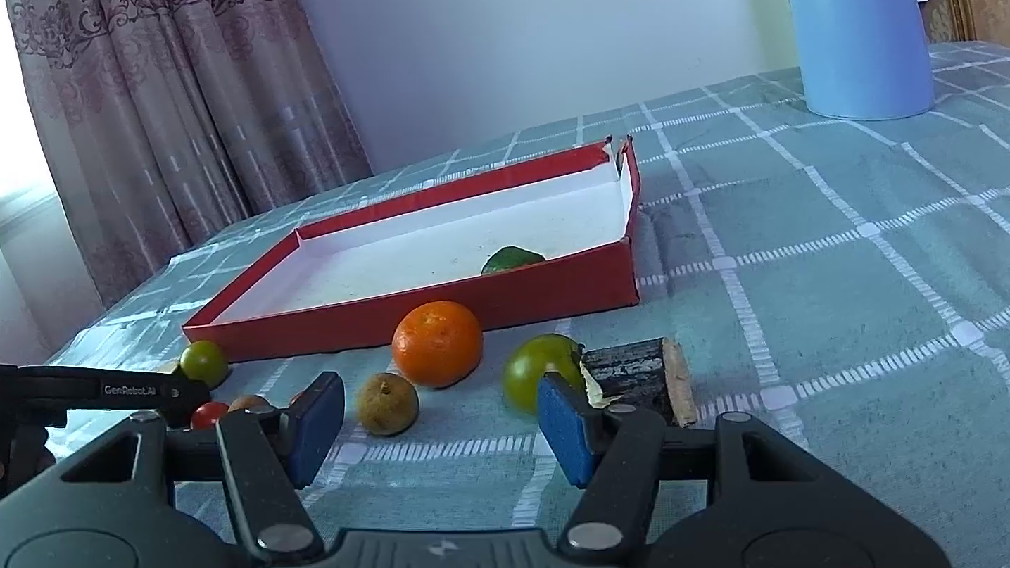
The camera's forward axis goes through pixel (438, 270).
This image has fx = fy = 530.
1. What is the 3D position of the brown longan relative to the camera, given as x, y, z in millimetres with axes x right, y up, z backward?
-23, -64, -220
